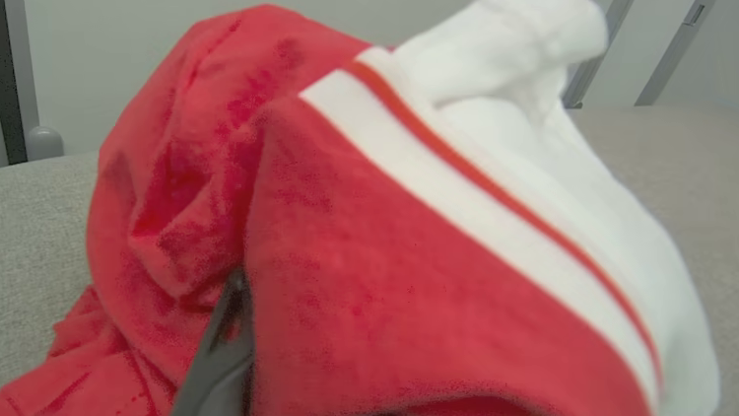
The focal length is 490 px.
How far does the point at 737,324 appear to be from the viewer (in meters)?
0.27

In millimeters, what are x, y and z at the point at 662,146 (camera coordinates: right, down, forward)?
(279, -57, 530)

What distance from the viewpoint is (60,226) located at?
0.707 ft

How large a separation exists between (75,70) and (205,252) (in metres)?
0.53

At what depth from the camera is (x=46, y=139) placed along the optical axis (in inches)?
20.10

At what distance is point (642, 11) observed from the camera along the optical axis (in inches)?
44.53

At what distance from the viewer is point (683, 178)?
17.72 inches

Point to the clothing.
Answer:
[391, 300]

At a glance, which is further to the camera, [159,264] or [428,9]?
[428,9]

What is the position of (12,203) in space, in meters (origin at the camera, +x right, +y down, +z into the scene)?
(-0.190, -0.004, 0.228)

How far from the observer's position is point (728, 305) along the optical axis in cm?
28.4

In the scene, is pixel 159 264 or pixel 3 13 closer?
pixel 159 264

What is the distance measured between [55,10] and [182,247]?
0.51 m

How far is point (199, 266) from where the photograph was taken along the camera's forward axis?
0.09m

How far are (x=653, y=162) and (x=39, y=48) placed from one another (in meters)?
0.60

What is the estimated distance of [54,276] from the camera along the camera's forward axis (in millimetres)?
187

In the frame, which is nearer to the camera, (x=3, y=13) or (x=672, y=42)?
(x=3, y=13)

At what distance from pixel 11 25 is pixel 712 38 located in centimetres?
117.2
